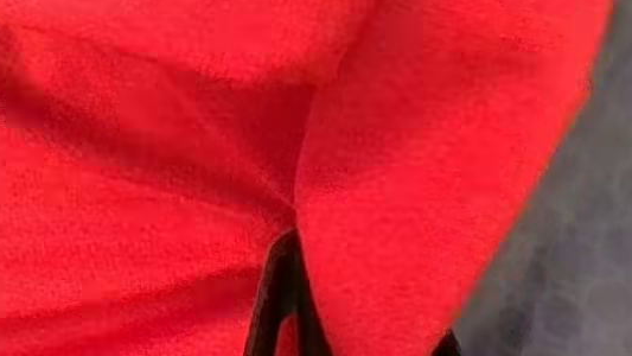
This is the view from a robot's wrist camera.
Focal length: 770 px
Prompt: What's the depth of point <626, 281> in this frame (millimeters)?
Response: 112 mm

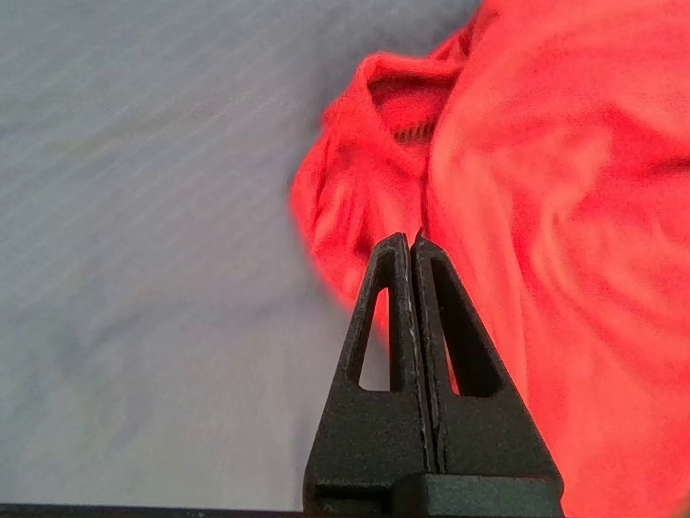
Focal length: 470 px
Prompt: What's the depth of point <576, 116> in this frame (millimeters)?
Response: 199 mm

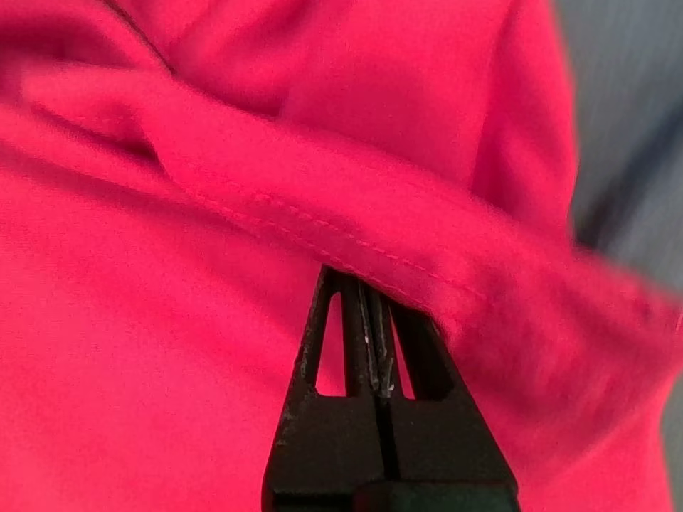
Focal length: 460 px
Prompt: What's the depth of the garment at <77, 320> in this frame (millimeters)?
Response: 125 mm

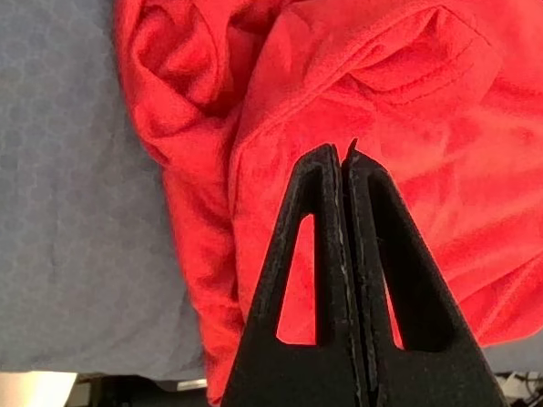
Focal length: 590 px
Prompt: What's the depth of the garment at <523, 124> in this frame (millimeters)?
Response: 259 mm

